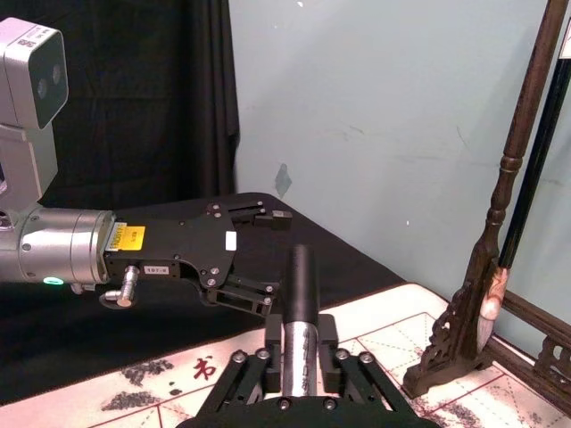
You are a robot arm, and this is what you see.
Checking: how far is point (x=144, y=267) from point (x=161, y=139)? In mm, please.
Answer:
683
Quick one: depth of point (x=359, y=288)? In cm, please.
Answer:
46.4
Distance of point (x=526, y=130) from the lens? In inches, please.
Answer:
9.5
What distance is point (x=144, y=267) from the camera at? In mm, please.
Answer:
268
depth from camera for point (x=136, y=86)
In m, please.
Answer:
0.806
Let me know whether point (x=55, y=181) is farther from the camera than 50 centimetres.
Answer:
yes
